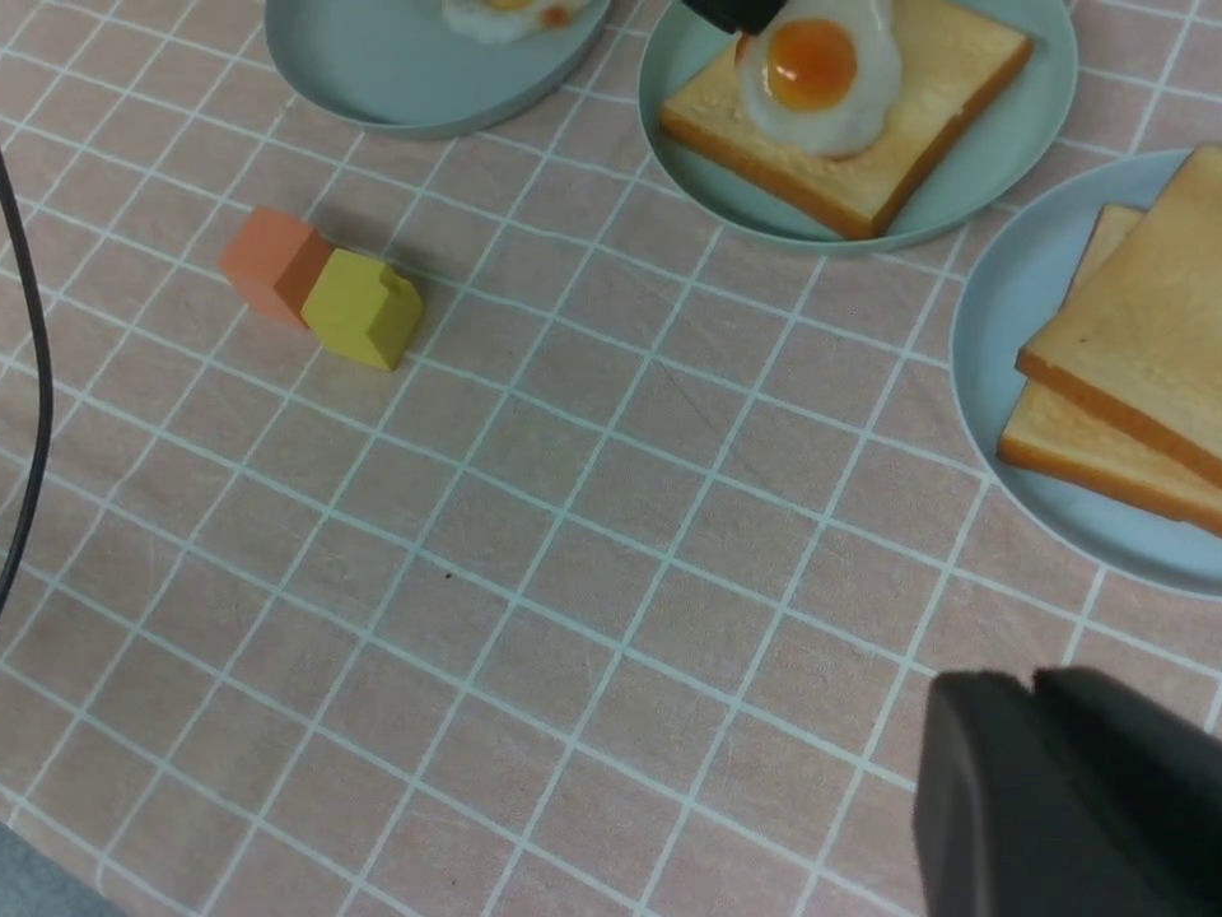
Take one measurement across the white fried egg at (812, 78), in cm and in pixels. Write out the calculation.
Physical size ≈ 6.6 cm
Edge pixels: (738, 78), (900, 78)
Size in pixels = 900 - 738 = 162 px
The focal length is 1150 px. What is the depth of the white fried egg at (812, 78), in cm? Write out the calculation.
Distance from the camera = focal length × physical size / size in pixels = 1150 × 6.6 / 162 = 46.9 cm
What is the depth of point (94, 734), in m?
0.47
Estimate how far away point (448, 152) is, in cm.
56.4
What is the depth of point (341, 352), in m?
0.52
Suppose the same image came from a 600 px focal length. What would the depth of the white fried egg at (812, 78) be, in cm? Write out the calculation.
Distance from the camera = focal length × physical size / size in pixels = 600 × 6.6 / 162 = 24.4 cm
